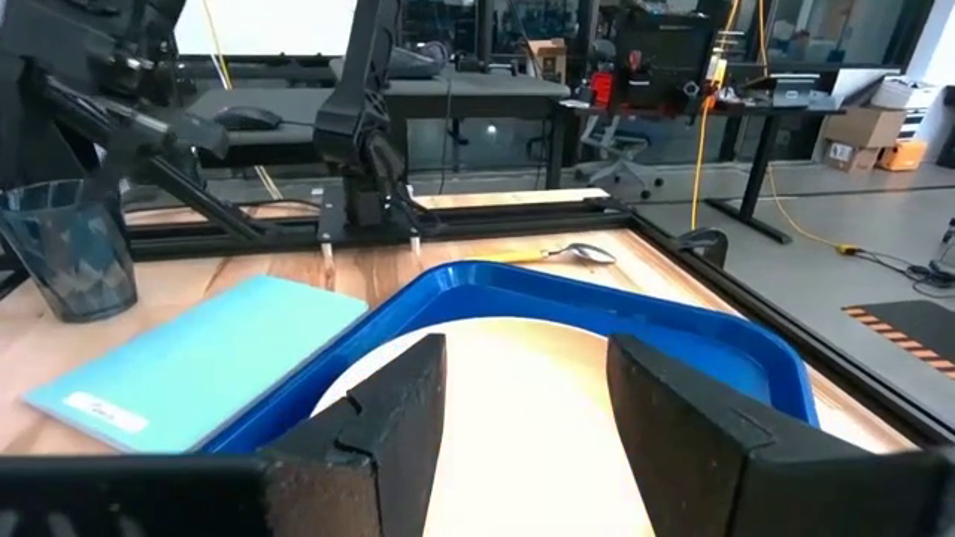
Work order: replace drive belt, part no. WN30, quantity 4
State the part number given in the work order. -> WN30
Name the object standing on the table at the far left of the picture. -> a translucent blue cup
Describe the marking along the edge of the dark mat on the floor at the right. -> orange and black stripes
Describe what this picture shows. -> A robot gripper is poised over a white plate in a blue tray on a wooden table, with a cup, a light blue board and a spoon nearby, in a lab or workshop.
